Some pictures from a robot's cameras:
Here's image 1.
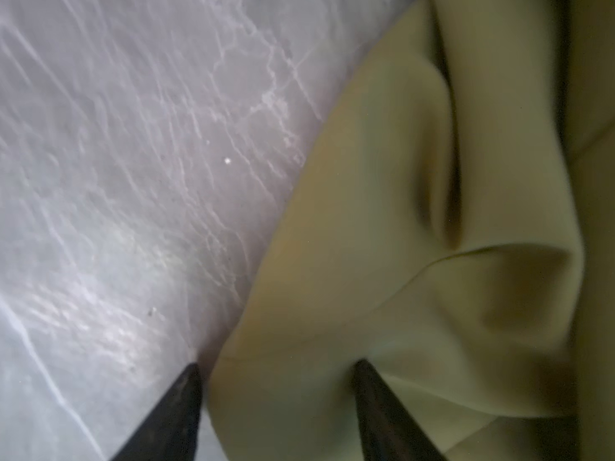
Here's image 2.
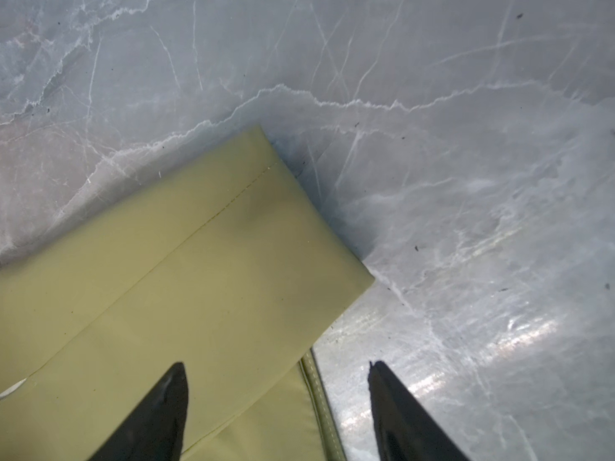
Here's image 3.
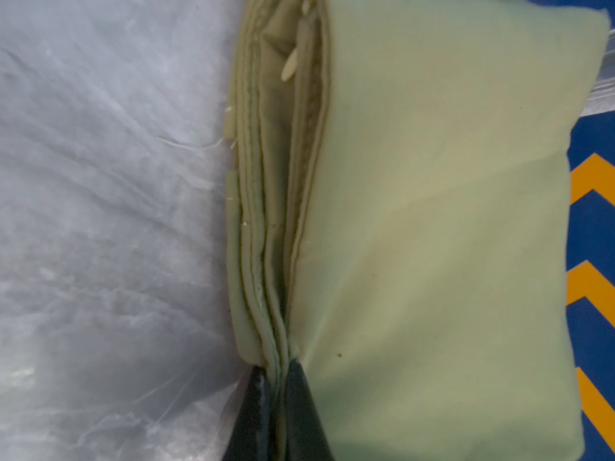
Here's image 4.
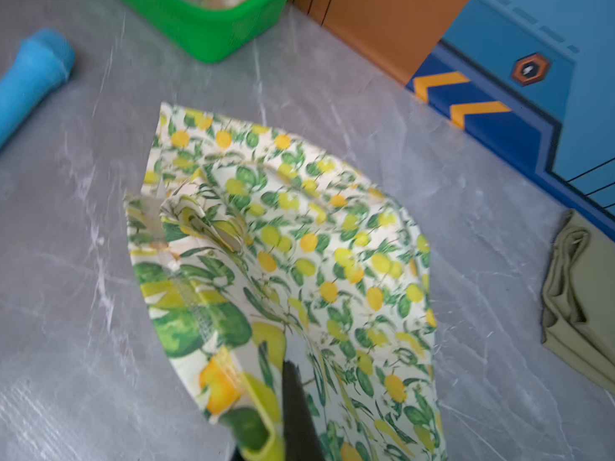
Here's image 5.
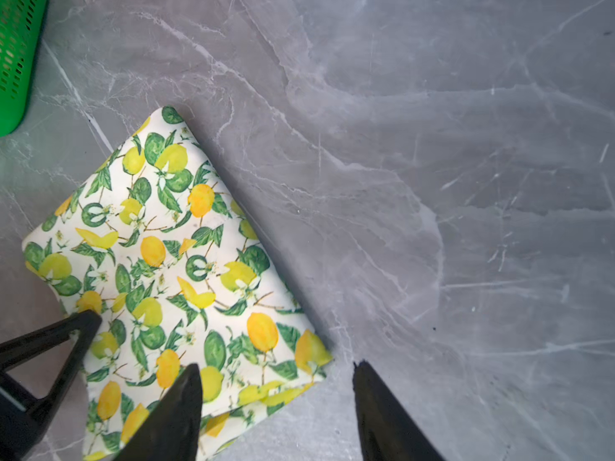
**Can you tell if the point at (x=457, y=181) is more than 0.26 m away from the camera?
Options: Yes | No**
No

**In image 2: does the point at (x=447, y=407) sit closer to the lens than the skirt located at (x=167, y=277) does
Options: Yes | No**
Yes

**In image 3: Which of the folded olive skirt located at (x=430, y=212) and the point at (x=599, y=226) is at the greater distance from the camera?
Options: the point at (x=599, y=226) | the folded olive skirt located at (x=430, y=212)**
the point at (x=599, y=226)

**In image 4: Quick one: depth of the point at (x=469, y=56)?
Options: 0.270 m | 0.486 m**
0.486 m

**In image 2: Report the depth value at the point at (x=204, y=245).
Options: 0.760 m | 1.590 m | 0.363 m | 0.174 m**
0.174 m

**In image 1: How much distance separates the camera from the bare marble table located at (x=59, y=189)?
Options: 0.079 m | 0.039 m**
0.079 m

